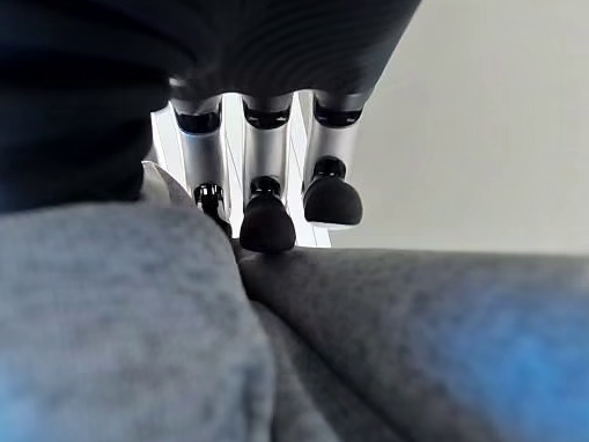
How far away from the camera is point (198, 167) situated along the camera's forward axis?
5.64 inches

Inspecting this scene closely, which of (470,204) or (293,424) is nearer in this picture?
(293,424)

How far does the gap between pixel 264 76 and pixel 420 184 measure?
478 mm

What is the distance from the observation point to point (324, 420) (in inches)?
2.22

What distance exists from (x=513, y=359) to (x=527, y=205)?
1.620ft

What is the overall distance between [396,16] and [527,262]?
5.0 centimetres

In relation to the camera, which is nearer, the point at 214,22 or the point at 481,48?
the point at 214,22

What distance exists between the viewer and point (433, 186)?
52.2 cm

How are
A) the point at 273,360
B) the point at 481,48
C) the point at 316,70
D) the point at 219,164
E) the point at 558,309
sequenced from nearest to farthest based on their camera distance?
the point at 558,309 < the point at 273,360 < the point at 316,70 < the point at 219,164 < the point at 481,48

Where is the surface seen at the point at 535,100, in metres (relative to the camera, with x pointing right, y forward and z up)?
(0.262, 0.438, 0.133)

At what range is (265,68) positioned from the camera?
8.3 cm

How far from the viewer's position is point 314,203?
141 mm

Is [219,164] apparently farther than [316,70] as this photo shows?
Yes

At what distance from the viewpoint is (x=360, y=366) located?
0.06 meters

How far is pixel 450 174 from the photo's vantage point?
0.51 m

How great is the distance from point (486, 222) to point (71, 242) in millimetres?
523

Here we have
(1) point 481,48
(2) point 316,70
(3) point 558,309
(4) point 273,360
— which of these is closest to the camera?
(3) point 558,309

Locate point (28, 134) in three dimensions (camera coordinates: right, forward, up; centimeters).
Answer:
(-3.8, 4.9, 1.2)

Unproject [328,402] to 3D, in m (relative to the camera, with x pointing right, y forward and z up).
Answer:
(0.005, 0.060, -0.029)

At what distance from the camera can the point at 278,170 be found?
0.16 meters

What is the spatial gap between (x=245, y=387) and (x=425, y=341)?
0.091 feet

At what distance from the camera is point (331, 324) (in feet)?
0.22

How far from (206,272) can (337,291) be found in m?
0.03
